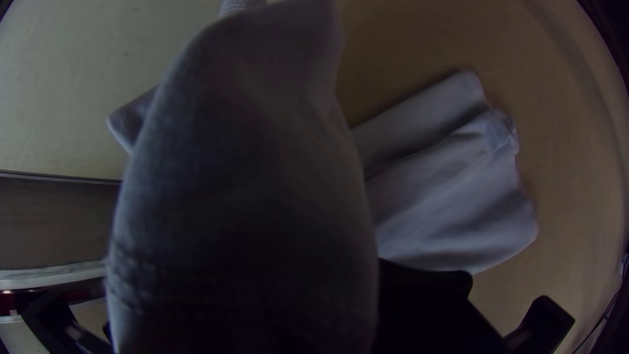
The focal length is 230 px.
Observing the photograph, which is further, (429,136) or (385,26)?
(385,26)

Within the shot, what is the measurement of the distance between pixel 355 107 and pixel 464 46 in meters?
0.172

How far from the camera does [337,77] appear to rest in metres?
0.243

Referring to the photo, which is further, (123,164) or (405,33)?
(123,164)

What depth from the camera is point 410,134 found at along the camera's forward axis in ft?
0.665

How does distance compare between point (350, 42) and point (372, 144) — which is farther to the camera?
point (350, 42)

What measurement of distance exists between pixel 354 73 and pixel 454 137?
133 mm

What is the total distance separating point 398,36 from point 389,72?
0.058 meters

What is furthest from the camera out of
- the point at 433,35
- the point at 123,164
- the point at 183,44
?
the point at 123,164

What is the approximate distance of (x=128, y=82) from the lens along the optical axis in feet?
0.836

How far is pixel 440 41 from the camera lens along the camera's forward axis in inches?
7.78

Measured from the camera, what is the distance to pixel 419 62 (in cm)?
20.8

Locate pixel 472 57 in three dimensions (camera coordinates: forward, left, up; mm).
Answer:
(182, -207, 148)

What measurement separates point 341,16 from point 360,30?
3.9 centimetres

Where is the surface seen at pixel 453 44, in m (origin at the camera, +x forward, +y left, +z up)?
(0.191, -0.187, 0.165)

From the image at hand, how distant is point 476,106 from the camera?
17.6cm

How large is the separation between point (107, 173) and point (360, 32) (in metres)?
0.628

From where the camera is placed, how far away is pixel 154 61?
0.823 feet

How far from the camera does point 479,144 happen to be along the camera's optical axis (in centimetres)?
16.8

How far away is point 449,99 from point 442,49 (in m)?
0.074

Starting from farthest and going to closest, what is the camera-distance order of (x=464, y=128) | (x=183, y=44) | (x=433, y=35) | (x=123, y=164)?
(x=123, y=164)
(x=183, y=44)
(x=433, y=35)
(x=464, y=128)

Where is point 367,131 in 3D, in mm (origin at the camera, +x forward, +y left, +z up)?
(220, -68, 49)

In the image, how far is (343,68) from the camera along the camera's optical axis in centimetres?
24.2
